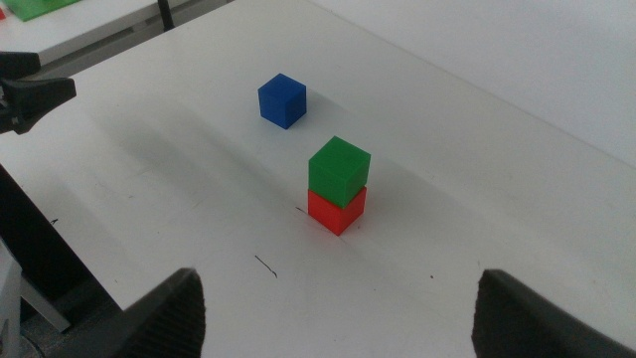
The camera is separated from the red cube at <336, 218> by 52.4 cm.
The gap between the jaw tips and the small matte bright green cube at <339, 164> is about 36.9 cm.
